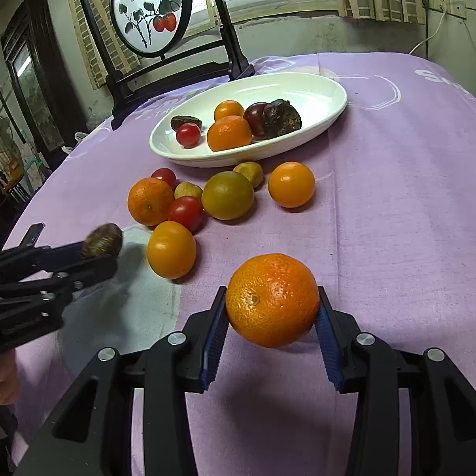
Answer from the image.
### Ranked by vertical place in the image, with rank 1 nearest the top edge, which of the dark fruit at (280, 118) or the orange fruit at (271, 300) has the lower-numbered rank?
the dark fruit

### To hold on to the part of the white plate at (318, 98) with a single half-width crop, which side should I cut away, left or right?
left

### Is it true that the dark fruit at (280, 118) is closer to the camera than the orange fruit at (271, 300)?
no

